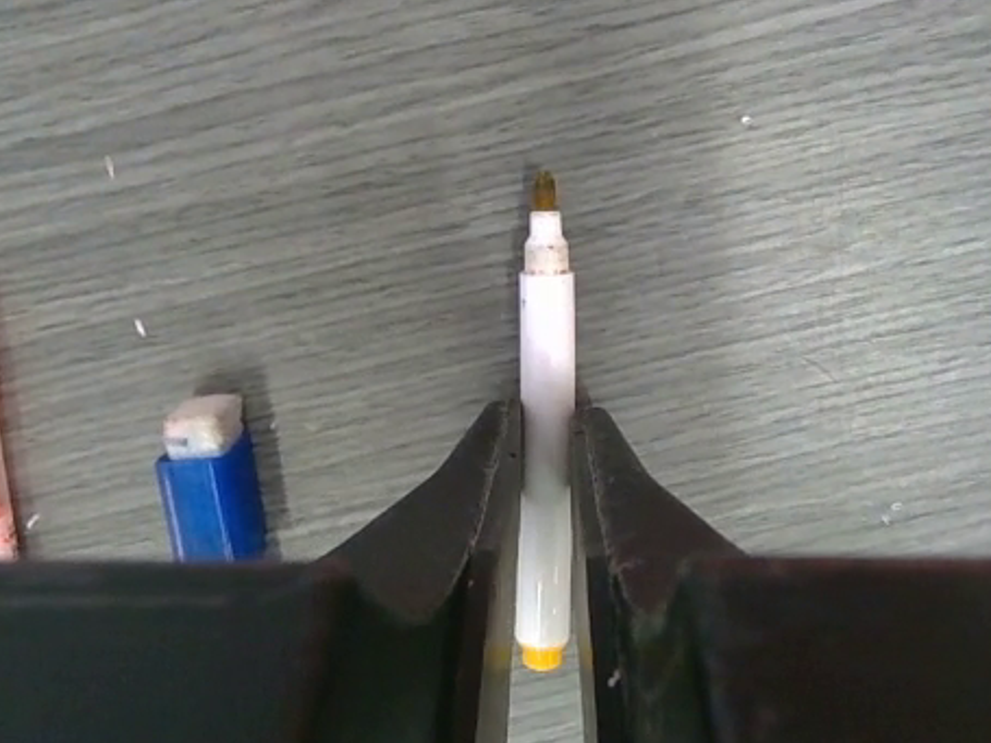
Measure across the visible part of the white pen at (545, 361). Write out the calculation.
Actual size ~ 8.9 cm
Edges: (542, 670), (548, 173)
Apparent size = sqrt((548 - 542)**2 + (670 - 173)**2) = 497 px
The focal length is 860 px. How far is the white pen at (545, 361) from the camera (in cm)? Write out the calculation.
Depth = focal length * actual size / apparent size = 860 * 8.9 / 497 = 15.4 cm
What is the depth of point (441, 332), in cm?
14.7
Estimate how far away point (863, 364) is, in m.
0.151
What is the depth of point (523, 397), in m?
0.147
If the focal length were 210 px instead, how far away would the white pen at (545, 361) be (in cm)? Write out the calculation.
Depth = focal length * actual size / apparent size = 210 * 8.9 / 497 = 3.8 cm
